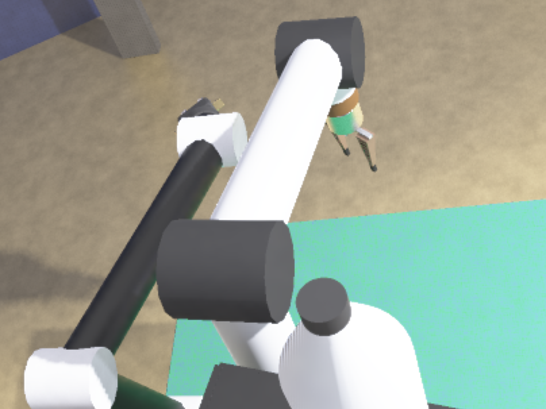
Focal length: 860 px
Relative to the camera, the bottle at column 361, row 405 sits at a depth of 20.3 in.
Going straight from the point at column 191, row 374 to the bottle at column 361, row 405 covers 38.1 in.
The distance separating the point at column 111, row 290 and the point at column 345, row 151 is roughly 23.9 in.
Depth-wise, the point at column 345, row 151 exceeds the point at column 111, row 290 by 18.8 in.
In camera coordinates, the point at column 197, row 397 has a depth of 50.2 in.
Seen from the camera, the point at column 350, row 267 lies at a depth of 59.2 in.
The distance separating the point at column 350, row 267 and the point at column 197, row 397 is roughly 15.0 in.
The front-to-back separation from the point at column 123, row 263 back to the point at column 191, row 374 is 15.8 in.
